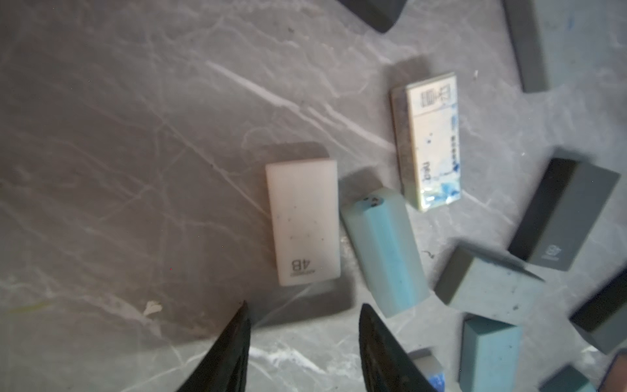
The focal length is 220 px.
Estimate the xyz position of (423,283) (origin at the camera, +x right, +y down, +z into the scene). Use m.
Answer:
(0.047, 0.034, 0.088)

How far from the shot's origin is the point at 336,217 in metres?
0.08

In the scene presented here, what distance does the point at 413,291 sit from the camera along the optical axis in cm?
8.7

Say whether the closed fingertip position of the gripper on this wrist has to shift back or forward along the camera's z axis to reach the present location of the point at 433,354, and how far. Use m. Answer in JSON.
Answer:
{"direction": "forward", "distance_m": 0.023}

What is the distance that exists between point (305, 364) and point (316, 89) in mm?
117

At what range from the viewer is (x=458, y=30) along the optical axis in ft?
0.26

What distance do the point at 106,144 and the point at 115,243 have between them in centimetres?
3.4

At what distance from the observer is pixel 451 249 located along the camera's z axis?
0.10 m

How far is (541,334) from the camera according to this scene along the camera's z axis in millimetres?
125

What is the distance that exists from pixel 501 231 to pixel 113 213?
16.3 cm

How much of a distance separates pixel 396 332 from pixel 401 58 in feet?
0.38

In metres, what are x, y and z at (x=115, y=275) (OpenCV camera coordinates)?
(-0.074, 0.030, 0.085)

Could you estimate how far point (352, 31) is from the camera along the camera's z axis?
0.243 ft

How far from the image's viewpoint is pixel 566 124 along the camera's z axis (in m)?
0.09

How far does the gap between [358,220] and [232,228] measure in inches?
1.90

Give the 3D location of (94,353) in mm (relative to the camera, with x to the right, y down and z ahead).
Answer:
(-89, 64, 92)

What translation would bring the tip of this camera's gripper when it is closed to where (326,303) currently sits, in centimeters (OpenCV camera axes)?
(0.9, -0.3, 0.6)

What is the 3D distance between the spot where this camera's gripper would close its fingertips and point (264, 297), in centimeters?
2.0

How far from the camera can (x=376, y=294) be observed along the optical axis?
0.09 meters

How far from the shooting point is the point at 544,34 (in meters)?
0.07

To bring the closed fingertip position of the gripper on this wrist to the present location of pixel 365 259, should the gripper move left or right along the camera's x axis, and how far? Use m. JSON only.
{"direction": "right", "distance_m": 0.022}

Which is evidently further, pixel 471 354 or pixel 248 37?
pixel 471 354

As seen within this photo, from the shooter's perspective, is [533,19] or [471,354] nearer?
[533,19]

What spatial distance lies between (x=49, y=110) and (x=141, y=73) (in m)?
0.03
